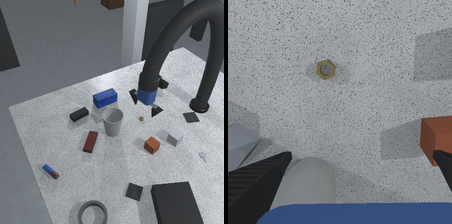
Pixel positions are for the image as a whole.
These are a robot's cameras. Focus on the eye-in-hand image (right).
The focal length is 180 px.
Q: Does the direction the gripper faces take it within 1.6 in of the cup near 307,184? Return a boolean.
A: False
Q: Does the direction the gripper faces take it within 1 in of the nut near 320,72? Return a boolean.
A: False
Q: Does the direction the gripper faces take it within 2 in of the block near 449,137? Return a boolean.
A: False
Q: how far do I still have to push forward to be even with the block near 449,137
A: 7.1 cm forward.
